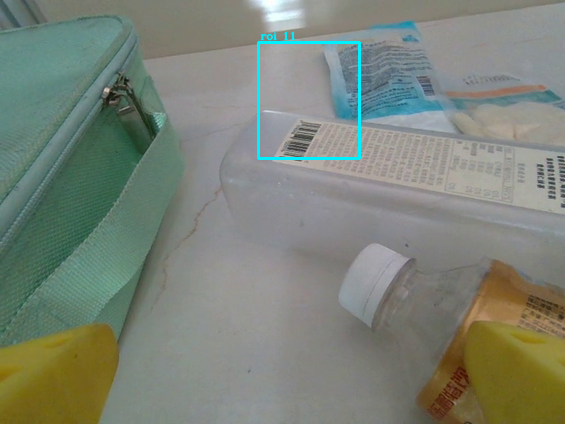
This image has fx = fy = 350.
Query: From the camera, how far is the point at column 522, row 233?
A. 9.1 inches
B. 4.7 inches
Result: B
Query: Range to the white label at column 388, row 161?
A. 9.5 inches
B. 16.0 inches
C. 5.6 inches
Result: C
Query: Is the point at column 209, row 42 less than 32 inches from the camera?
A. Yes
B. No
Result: A
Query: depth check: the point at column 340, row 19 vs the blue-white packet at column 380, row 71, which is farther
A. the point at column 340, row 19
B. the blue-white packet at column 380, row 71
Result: A
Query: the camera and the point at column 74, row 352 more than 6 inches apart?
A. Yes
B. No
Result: B
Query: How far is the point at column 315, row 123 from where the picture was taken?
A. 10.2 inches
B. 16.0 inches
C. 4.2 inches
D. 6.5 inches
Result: D
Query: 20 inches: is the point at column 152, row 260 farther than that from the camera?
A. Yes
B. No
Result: B
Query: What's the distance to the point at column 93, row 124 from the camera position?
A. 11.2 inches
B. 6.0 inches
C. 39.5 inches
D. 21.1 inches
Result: B
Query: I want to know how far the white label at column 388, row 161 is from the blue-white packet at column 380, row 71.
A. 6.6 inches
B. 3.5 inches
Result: A
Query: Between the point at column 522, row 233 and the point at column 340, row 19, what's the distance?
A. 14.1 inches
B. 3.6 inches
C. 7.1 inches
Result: A
